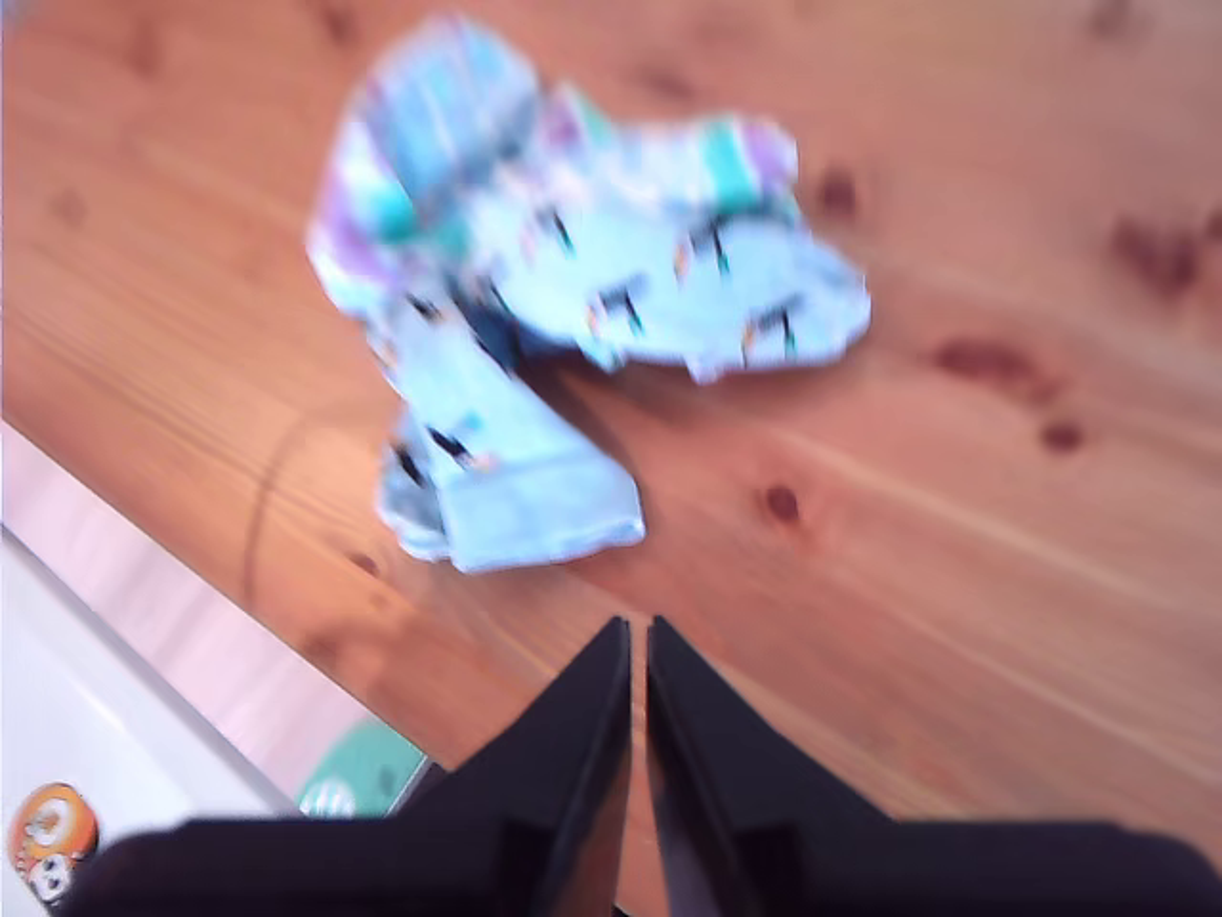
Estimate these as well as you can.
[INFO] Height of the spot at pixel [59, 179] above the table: 0 mm
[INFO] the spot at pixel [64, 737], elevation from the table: 17 mm
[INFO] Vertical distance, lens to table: 307 mm
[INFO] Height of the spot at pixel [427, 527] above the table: 16 mm
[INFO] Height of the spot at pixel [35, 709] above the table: 16 mm
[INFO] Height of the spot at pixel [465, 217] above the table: 16 mm
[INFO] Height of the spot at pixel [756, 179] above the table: 46 mm
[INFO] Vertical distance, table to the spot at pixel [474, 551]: 27 mm
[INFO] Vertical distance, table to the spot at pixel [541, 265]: 59 mm
